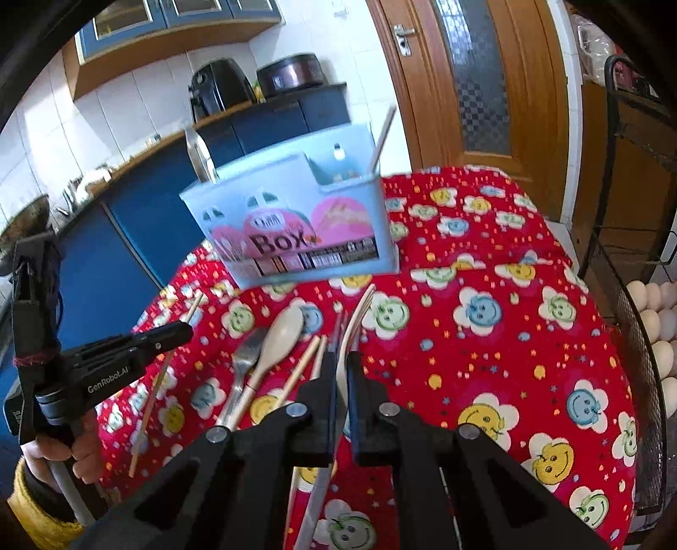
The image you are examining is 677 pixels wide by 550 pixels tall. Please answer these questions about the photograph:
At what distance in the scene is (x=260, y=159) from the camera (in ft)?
0.767

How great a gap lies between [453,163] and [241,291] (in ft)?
4.275

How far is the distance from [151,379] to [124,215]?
1.584ft

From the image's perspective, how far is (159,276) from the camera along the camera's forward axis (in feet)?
1.890

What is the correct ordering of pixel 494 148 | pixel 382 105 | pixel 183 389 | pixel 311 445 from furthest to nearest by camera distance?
pixel 382 105 → pixel 494 148 → pixel 183 389 → pixel 311 445

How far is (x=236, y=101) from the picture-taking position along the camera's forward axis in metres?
0.766

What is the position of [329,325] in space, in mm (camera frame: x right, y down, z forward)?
(-8, 26, 218)

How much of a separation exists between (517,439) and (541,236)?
227 mm

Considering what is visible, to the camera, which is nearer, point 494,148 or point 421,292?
point 421,292

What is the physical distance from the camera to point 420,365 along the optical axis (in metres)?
0.168

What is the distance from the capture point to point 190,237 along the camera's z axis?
64.0cm

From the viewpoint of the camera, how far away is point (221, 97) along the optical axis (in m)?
0.712

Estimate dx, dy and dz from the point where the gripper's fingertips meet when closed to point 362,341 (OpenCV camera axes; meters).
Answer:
(0.017, 0.000, 0.067)

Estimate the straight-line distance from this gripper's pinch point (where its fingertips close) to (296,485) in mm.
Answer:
89

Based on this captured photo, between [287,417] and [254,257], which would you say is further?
[254,257]

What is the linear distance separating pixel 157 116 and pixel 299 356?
4.203 ft

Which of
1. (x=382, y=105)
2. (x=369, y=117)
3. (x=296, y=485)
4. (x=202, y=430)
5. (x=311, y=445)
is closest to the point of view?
(x=311, y=445)

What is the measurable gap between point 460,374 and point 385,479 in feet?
0.269

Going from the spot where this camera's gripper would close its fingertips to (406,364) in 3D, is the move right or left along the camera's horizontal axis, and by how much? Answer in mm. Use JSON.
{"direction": "right", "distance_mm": 46}

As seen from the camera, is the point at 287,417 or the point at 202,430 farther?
the point at 202,430

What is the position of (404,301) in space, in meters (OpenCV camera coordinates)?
(0.052, 0.006, 0.204)

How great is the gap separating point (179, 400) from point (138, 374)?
0.319ft

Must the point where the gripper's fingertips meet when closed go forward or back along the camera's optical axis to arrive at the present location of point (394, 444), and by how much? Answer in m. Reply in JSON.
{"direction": "back", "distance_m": 0.063}

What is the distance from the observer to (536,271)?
17.7 cm

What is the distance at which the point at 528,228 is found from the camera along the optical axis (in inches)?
9.17

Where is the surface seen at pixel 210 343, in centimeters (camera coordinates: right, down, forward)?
(-13.5, 5.2, 24.5)

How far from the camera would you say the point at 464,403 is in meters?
0.137
